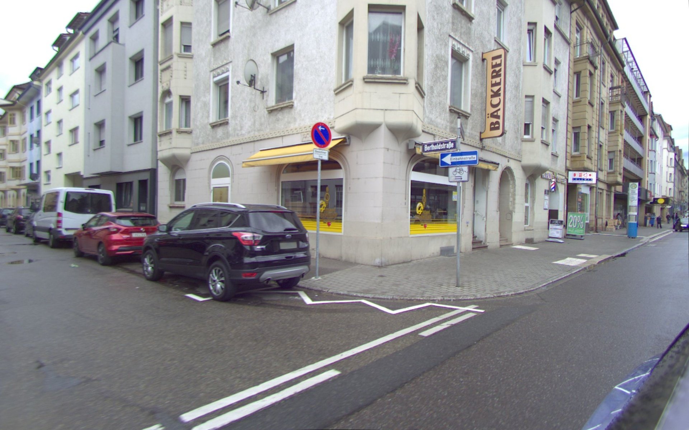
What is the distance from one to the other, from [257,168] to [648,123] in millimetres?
54151

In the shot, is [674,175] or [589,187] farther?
[674,175]

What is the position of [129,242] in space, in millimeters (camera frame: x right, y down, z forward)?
(-5864, 857, 9924)

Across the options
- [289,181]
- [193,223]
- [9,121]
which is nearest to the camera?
[193,223]

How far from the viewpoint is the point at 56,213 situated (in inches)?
526

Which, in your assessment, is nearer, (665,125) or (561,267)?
(561,267)

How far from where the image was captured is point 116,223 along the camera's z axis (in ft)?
32.7

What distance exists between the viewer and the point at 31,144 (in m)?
40.6

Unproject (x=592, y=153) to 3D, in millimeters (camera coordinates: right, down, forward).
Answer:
(15962, -3525, 22534)

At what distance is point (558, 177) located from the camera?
19570mm

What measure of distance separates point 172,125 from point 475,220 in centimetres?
1358

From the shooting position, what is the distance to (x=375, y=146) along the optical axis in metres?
9.36

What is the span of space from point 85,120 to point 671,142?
97122mm

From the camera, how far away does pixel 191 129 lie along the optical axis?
52.0 ft

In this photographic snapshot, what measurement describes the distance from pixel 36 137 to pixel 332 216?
41.0m

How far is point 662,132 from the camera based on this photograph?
58.6 metres

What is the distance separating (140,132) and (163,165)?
3.96 meters

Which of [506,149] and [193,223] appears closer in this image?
[193,223]

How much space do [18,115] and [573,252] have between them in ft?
193

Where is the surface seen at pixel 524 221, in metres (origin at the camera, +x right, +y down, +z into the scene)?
(8.33, 0.48, 16.10)

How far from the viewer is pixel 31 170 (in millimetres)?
40671

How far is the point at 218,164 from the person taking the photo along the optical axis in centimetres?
1444

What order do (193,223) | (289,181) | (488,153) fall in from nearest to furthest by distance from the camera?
(193,223) → (289,181) → (488,153)
